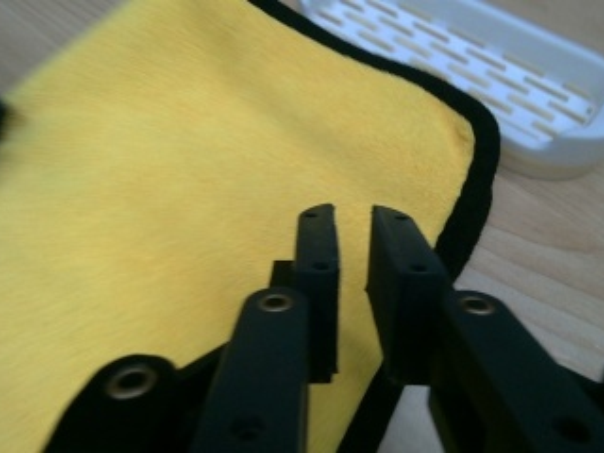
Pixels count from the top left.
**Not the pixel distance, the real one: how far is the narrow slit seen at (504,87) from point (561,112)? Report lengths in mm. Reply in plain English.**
Best guess: 27 mm.

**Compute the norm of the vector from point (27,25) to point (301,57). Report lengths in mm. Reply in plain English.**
About 153 mm, straight-line.

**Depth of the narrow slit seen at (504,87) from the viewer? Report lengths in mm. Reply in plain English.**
It's about 185 mm away.

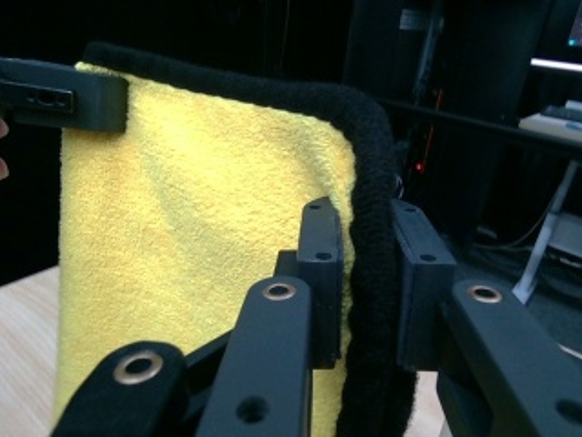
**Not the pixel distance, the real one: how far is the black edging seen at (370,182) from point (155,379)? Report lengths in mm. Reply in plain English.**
Best guess: 61 mm.

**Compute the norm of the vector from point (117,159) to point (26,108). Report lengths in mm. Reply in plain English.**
About 36 mm, straight-line.

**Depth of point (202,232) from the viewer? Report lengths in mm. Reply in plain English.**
It's about 153 mm away.

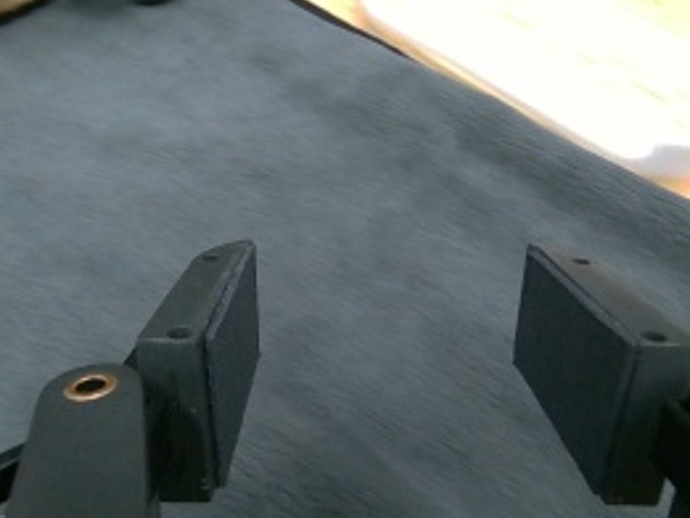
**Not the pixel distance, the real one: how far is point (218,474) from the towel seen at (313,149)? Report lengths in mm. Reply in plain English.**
Best guess: 147 mm.

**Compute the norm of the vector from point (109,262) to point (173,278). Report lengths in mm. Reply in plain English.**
About 20 mm, straight-line.

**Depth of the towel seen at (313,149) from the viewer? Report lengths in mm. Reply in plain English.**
It's about 208 mm away.

